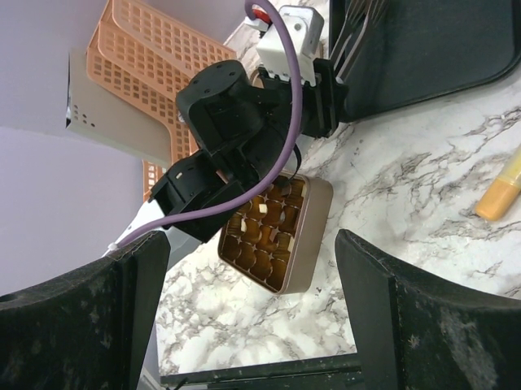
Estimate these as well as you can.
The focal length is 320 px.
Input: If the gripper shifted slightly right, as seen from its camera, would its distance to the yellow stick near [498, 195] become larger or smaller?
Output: Smaller
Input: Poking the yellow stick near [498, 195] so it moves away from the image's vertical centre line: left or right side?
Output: Left
